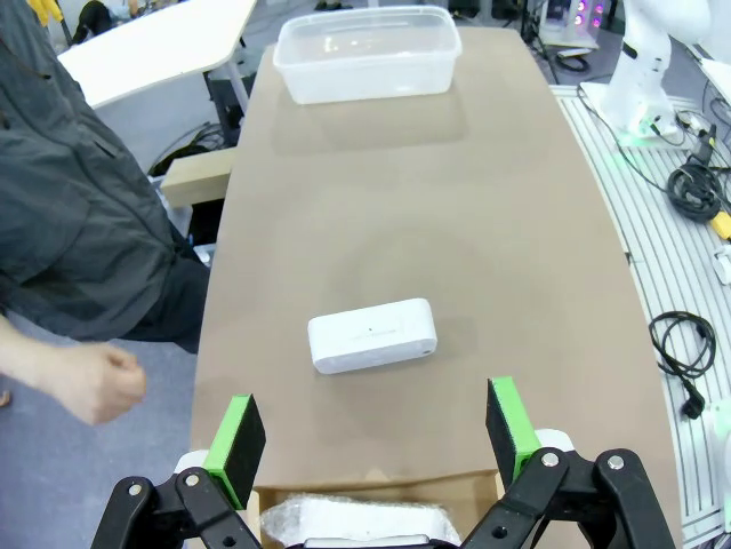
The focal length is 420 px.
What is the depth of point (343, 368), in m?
0.47
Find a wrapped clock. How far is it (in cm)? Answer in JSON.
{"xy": [344, 520], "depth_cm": 33.0}
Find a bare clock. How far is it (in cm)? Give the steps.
Position in the image: (374, 334)
Endpoints: (310, 348), (433, 325)
Size in the image = √((433 − 310)² + (348 − 325)²) = 125 px
True size ≈ 13.0 cm
Distance from the camera = focal length × true size ÷ size in the image = 420 × 13.0 ÷ 125 = 43.7 cm
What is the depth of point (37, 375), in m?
0.34
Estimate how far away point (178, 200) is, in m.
1.66
